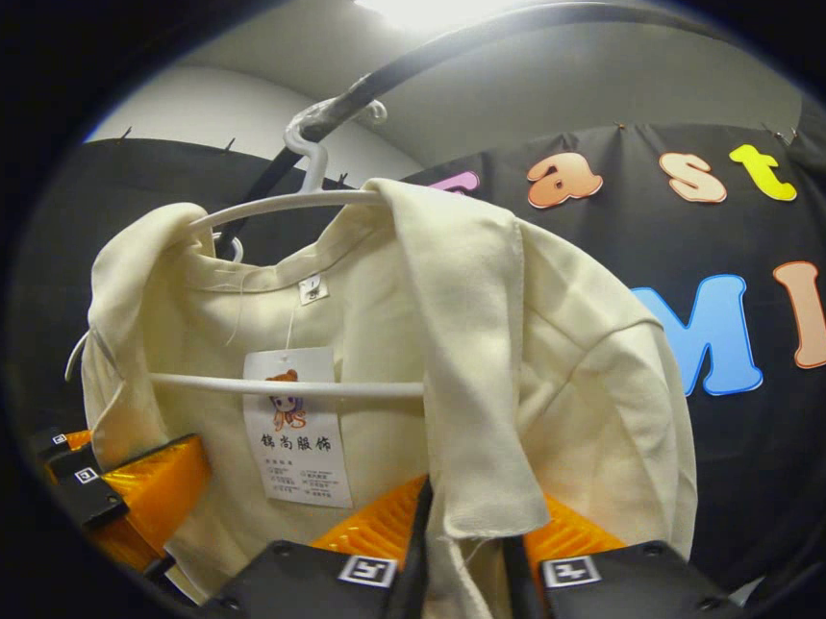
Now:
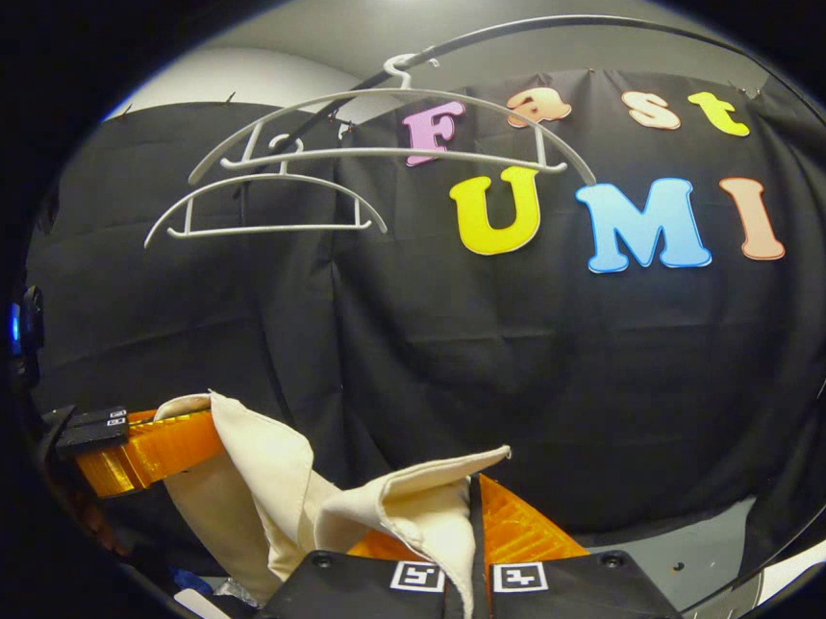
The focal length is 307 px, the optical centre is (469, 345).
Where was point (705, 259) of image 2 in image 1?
[755, 380]
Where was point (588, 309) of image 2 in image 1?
hidden
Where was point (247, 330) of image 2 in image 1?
hidden
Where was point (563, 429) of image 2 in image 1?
hidden
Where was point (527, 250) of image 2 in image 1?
hidden
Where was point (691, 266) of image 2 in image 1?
[739, 392]
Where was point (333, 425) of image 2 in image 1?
hidden
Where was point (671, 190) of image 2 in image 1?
[722, 292]
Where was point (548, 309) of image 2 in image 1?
hidden
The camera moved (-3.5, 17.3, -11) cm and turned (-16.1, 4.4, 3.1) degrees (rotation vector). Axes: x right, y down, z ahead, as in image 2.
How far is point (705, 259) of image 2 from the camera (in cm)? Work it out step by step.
In image 1: (755, 380)
Lens distortion: too large to triangulate
Estimated depth ≈ 60.1 cm
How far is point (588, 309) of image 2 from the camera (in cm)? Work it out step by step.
In image 1: hidden, so can't triangulate
Estimated depth ≈ 75.4 cm
